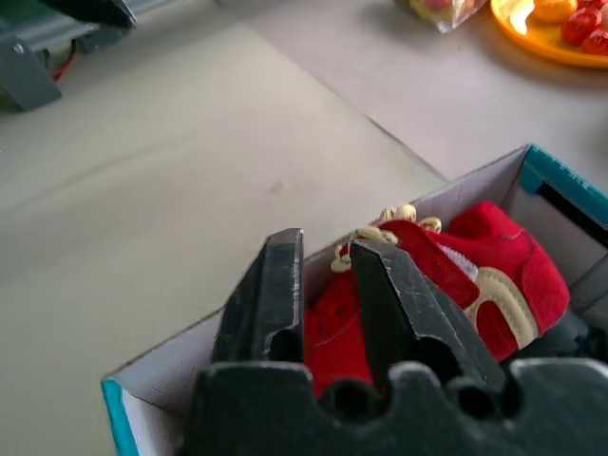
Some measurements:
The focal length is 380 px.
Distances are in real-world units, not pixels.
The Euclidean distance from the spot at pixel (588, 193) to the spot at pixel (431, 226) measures 7.1 cm.
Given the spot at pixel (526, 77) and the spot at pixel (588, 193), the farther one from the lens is the spot at pixel (526, 77).
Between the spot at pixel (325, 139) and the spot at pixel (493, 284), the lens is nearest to the spot at pixel (493, 284).
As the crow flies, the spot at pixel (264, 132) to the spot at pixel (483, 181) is 20.4 cm.
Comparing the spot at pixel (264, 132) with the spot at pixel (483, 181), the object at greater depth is the spot at pixel (264, 132).
